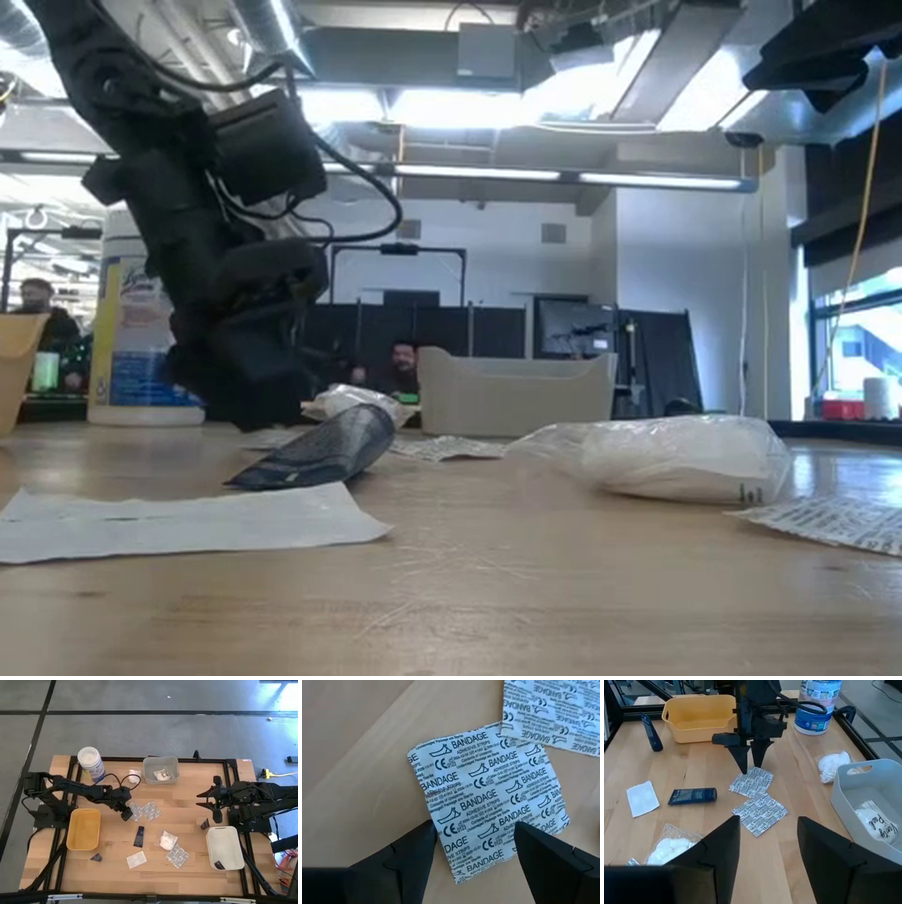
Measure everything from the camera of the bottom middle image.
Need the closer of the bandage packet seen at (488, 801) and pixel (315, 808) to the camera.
Pixel (315, 808) is the nearer one.
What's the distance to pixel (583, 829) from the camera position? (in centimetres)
Maybe 13.1 centimetres.
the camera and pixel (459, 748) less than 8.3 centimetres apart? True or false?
false
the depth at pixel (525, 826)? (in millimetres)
It's 95 millimetres away.
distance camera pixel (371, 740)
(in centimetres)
Around 9.4 centimetres.
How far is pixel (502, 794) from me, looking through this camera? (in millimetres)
Looks like 111 millimetres.
